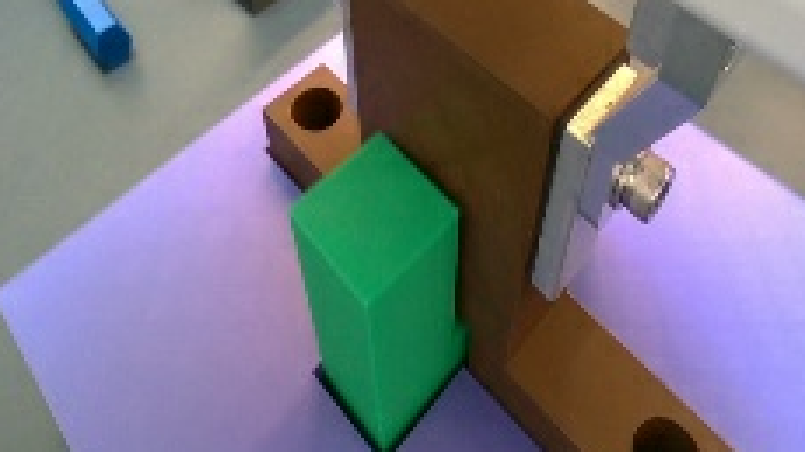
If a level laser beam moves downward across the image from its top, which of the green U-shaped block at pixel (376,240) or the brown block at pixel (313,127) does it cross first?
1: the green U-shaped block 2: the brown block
2: the brown block
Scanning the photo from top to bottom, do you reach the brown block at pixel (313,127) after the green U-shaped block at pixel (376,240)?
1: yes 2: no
2: no
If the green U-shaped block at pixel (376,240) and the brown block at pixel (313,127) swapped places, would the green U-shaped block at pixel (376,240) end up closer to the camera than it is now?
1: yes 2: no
2: no
